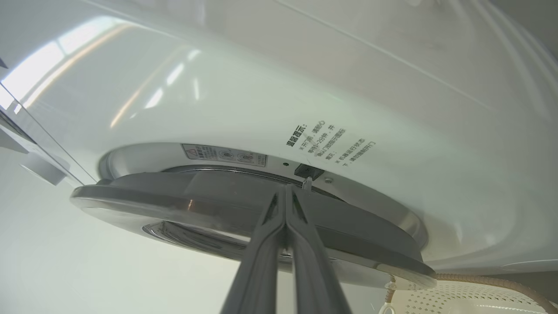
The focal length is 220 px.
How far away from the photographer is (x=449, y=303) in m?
0.37

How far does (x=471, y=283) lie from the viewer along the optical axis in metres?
0.31

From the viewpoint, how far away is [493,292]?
0.994 feet

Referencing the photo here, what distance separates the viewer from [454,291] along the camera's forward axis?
35.1cm

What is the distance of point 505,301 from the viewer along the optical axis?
1.020ft
